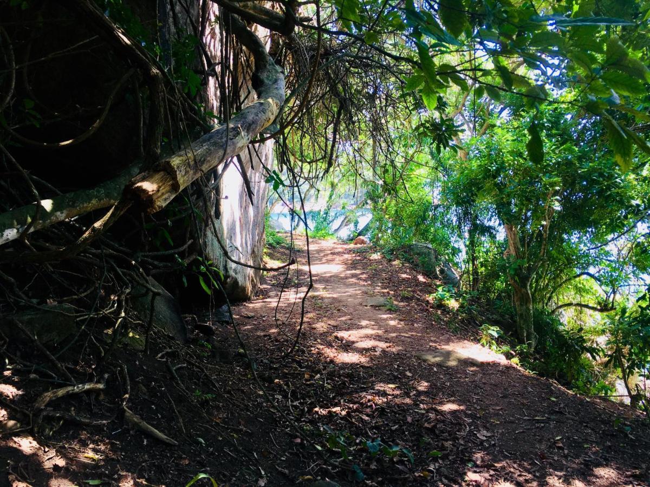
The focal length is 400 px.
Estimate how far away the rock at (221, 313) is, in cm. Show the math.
Opposite edges: (224, 304), (224, 323)
True span: about 22.2 cm
Apparent span = 323 - 304 = 19 px
Distance = focal length * true span / apparent span = 400 * 22.2 / 19 = 467.4 cm
